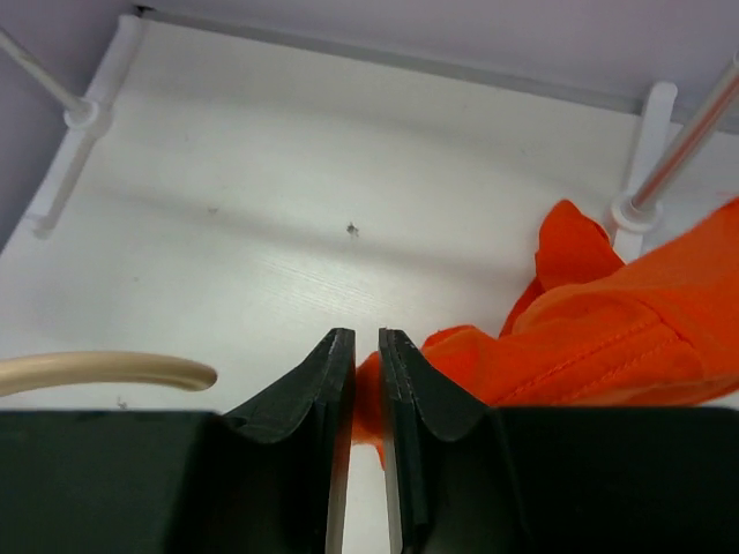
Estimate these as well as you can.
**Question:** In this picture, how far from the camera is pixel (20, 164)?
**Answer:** It's about 0.670 m away.

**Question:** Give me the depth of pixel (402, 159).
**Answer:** 0.609 m.

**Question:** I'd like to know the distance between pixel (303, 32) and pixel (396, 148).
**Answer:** About 0.260 m, straight-line.

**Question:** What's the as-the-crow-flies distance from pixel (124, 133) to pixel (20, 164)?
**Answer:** Close to 0.157 m.

